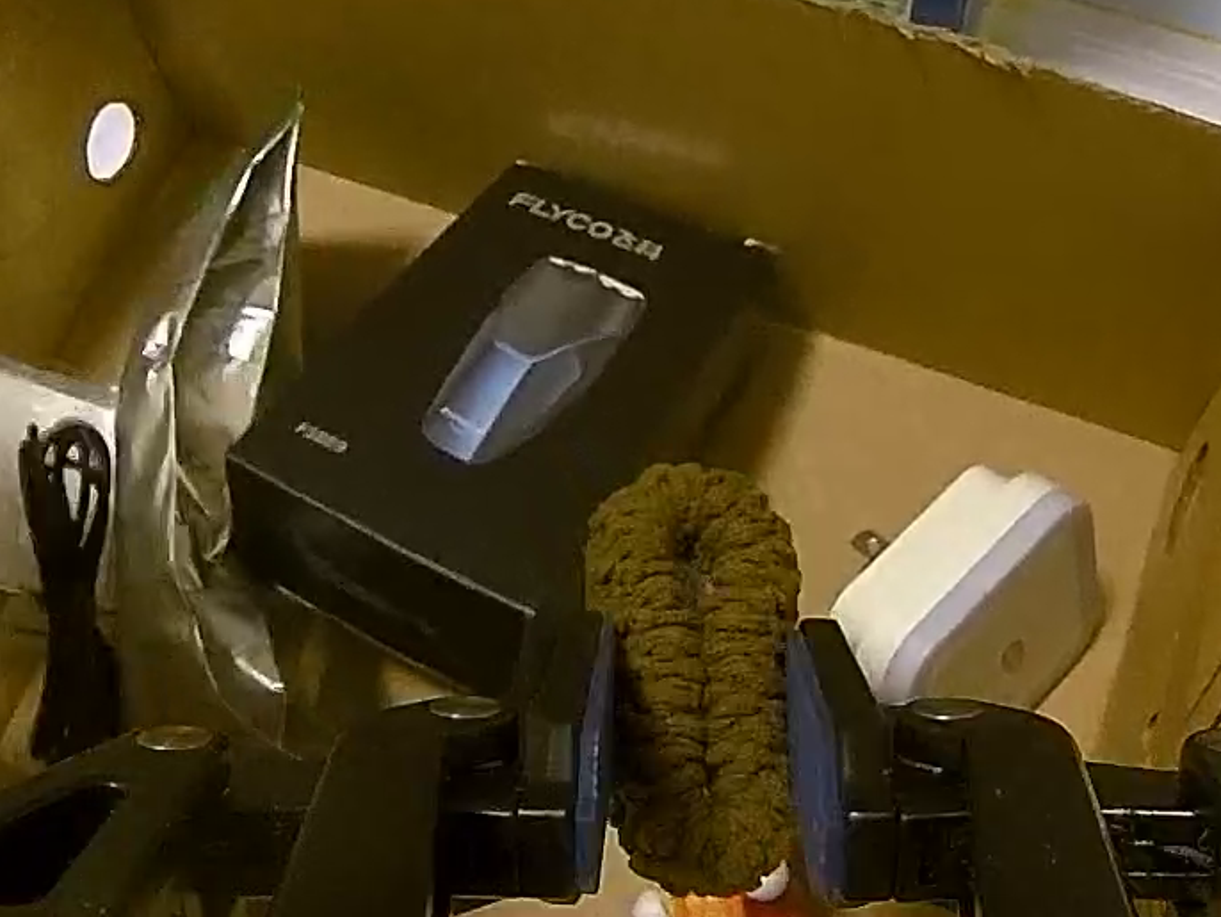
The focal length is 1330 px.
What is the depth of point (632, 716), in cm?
11.3
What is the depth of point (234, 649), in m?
0.286
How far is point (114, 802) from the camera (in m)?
0.075
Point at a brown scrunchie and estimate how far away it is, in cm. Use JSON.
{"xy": [686, 551], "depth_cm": 12.0}
